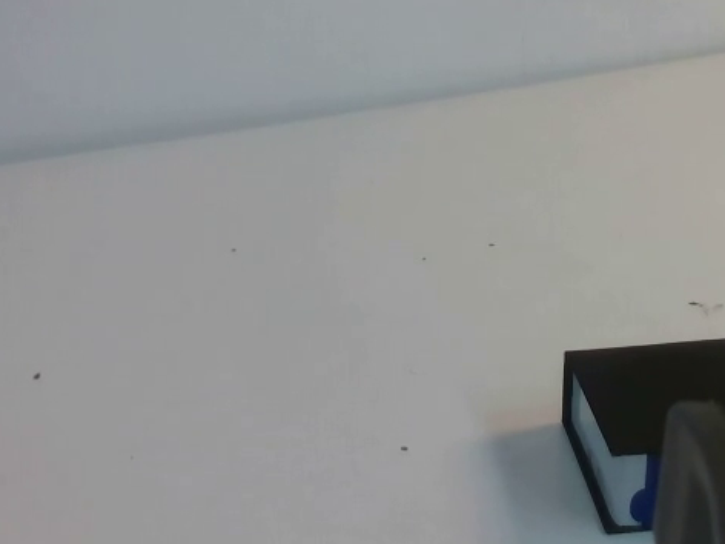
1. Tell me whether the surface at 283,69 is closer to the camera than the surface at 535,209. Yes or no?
no
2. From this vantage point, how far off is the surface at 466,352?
464 mm
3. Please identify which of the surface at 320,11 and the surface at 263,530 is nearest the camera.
the surface at 263,530
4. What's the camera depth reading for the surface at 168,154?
737 mm
